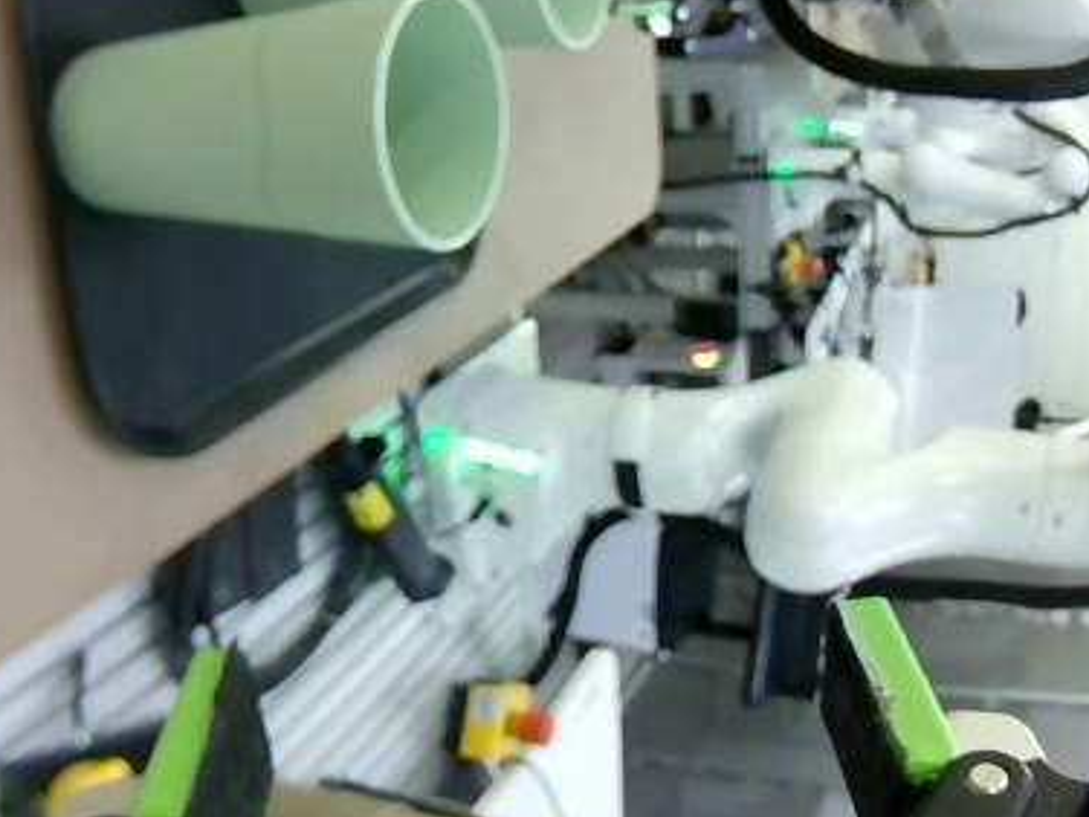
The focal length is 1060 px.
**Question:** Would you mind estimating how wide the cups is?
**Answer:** about 3in

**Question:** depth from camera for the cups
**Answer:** about 13in

